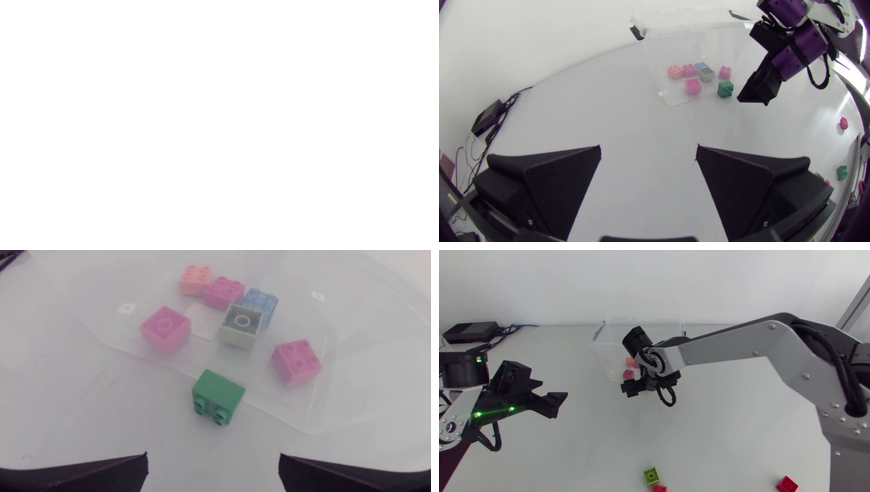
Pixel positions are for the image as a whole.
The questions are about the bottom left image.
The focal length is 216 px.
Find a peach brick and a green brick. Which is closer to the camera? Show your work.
Peach brick: at (197, 280), depth: about 19.6 cm
Green brick: at (217, 396), depth: about 14.2 cm
Depths: 14.2 < 19.6
Closer: green brick
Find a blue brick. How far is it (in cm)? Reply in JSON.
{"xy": [260, 303], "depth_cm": 18.6}
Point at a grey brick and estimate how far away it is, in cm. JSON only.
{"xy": [240, 325], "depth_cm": 17.4}
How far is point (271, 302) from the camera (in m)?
0.190
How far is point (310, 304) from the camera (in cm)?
22.3
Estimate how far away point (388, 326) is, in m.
0.228
